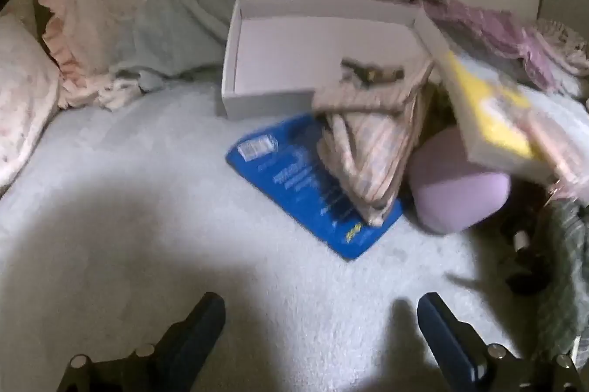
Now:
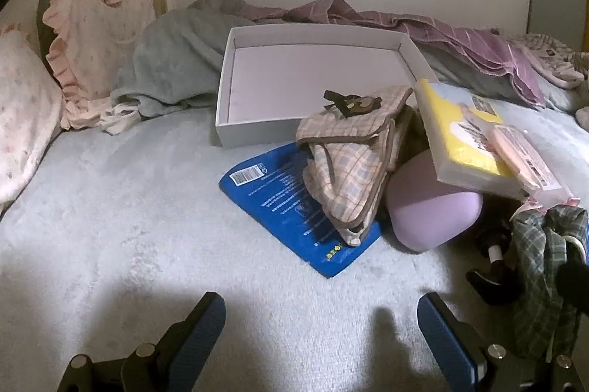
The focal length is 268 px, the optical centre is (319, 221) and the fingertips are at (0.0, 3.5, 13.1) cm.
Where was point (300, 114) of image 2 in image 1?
[313, 84]
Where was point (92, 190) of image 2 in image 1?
[89, 169]
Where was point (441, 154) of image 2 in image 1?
[472, 132]
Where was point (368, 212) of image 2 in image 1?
[393, 189]
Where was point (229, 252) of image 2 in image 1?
[237, 232]
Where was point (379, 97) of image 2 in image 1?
[402, 68]
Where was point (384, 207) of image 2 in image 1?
[406, 185]
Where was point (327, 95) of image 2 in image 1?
[344, 63]
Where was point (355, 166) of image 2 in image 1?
[379, 139]
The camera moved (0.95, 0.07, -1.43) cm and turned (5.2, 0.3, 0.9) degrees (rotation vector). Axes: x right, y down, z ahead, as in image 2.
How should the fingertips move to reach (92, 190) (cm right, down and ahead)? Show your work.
Same point in image 1: (89, 169)
Lens distortion: too large to triangulate
Depth ≈ 20.8 cm
Right of the camera ≈ -24.3 cm
Down from the camera ≈ -3.3 cm
Offset = (right, down, depth) - fingertips = (-24.3, -3.3, 20.8) - (0.0, 3.5, 13.1) = (-24.3, -6.8, 7.7) cm
Would closing now pinch that exact spot? no
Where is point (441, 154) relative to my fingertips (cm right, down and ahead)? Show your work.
Same point in image 1: (472, 132)
Lens distortion: too large to triangulate
Depth ≈ 13.0 cm
Right of the camera ≈ 6.5 cm
Down from the camera ≈ -3.6 cm
Offset = (right, down, depth) - fingertips = (6.5, -3.6, 13.0) - (0.0, 3.5, 13.1) = (6.5, -7.1, -0.1) cm
Would closing now pinch that exact spot? no
